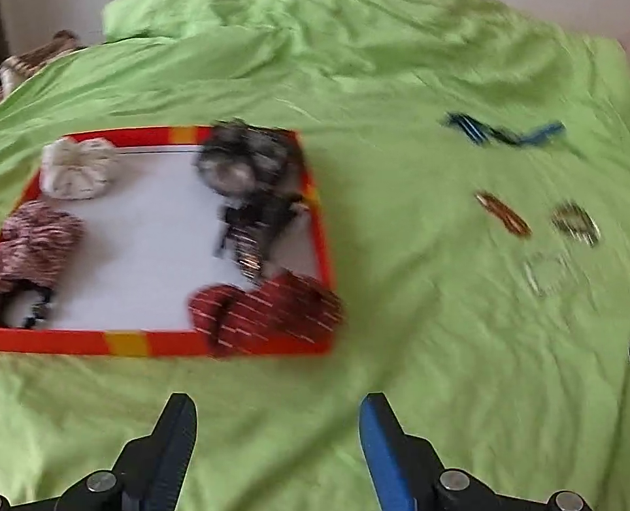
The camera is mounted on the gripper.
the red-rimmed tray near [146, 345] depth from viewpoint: 222 millimetres.
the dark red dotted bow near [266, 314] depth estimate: 201 millimetres.
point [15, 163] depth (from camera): 355 millimetres.
